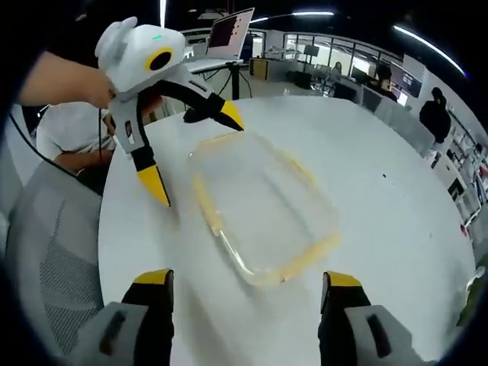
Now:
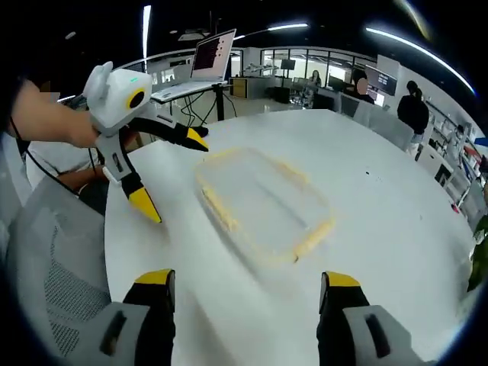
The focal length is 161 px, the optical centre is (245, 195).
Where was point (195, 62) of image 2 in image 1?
[211, 40]
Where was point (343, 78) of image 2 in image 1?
[367, 71]
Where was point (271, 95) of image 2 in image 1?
[292, 79]
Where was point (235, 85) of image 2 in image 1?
[255, 66]
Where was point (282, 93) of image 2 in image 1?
[303, 78]
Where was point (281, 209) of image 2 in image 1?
[285, 209]
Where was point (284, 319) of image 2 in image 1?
[267, 331]
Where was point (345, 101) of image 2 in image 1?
[367, 95]
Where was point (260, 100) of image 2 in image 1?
[280, 83]
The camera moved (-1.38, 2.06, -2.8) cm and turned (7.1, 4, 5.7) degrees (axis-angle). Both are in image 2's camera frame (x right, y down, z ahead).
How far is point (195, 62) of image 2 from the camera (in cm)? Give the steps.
Match in image 1: (211, 40)
Lens distortion: too large to triangulate
Depth ~ 58.3 cm
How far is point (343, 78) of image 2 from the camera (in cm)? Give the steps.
Match in image 1: (367, 71)
Lens distortion: too large to triangulate
Depth ~ 314.7 cm
